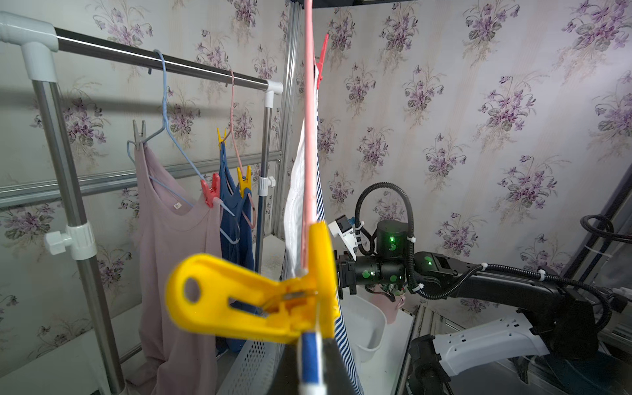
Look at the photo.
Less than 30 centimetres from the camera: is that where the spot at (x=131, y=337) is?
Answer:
No
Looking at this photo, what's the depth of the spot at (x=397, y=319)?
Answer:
Around 77.5 centimetres
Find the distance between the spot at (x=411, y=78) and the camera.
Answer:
Around 72.5 centimetres
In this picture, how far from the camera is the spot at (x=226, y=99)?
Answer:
Around 77.9 centimetres
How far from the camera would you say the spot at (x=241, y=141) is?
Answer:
Around 87.5 centimetres
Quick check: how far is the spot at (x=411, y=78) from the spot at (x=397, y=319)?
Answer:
Around 76.8 centimetres
